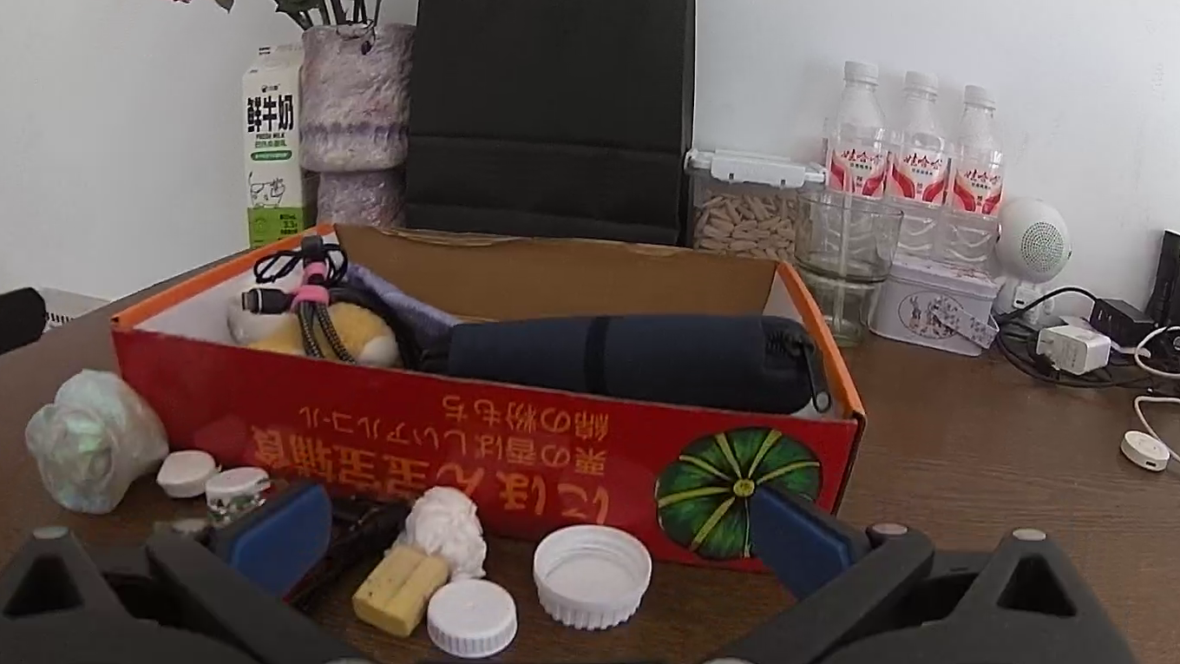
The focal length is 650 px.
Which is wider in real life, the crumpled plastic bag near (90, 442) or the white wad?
the crumpled plastic bag
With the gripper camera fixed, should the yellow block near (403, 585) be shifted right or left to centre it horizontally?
right
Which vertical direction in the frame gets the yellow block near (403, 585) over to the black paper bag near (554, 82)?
up
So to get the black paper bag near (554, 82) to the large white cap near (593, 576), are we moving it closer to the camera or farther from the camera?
closer
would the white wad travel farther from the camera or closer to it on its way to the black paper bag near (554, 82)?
farther
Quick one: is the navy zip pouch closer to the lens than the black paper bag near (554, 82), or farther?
closer
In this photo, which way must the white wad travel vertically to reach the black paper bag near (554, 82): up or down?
up
